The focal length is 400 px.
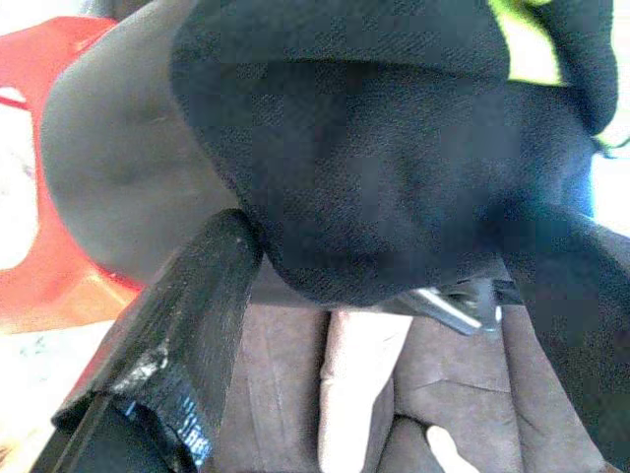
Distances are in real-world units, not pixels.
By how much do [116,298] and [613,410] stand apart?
0.311 meters

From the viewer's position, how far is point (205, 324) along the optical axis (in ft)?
0.215

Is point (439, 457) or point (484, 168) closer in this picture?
point (484, 168)

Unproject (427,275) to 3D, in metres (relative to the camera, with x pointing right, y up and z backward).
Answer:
(0.030, -0.012, -0.107)

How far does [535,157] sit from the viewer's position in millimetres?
99

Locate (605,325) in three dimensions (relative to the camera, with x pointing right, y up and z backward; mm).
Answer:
(49, -16, -67)

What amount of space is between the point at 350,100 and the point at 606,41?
2.07 inches

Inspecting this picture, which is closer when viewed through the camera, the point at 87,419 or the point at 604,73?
the point at 87,419

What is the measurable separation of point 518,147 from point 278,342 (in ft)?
2.121

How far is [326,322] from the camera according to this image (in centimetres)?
71.6

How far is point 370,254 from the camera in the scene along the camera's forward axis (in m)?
0.102

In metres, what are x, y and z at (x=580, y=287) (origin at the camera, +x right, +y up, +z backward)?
(0.049, -0.010, -0.073)

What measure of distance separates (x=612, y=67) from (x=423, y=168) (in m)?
0.043

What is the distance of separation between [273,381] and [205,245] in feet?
2.198

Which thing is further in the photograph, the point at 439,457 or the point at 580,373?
the point at 439,457

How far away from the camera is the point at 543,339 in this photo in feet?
0.284

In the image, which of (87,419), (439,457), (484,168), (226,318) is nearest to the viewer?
(87,419)

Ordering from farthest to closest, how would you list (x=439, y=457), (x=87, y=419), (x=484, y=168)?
(x=439, y=457) → (x=484, y=168) → (x=87, y=419)

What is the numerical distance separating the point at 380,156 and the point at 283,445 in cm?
72.9

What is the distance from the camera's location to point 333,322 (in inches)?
27.96

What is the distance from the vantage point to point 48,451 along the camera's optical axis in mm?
54

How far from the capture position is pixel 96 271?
0.976 feet

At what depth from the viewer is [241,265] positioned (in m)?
0.082
